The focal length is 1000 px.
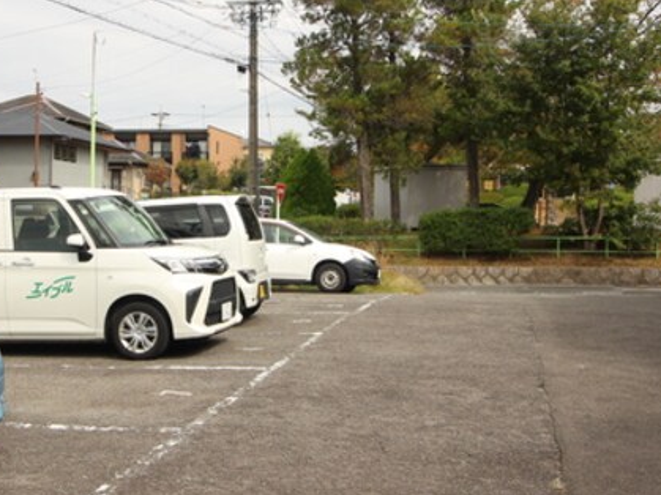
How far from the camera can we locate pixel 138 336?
31.3 feet

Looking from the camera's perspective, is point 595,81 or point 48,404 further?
point 595,81

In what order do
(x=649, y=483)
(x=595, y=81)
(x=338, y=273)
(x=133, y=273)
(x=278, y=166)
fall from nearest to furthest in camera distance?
1. (x=649, y=483)
2. (x=133, y=273)
3. (x=338, y=273)
4. (x=595, y=81)
5. (x=278, y=166)

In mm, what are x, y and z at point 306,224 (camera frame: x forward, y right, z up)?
(30442, -734, 692)

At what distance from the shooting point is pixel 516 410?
7448 mm

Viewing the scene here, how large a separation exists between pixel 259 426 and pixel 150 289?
310cm

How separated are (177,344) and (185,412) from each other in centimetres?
347

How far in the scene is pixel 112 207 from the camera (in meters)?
10.1

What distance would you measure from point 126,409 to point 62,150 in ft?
134

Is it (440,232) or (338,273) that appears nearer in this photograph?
(338,273)

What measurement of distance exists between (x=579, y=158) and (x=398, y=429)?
21.1 meters

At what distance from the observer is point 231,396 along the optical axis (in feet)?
25.4

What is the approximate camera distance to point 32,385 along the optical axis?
803cm

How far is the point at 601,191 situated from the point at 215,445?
75.1 ft

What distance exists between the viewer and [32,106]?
6183 cm

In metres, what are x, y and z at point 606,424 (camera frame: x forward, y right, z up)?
(7.04, 1.85, -1.20)

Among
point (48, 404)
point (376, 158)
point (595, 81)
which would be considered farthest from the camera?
point (376, 158)

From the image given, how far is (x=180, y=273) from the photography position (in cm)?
954

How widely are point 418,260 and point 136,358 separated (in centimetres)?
1905

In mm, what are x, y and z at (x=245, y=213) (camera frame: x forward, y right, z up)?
(13573, -1160, 460)

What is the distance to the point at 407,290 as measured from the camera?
20624 millimetres

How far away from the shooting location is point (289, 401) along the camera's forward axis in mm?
7590
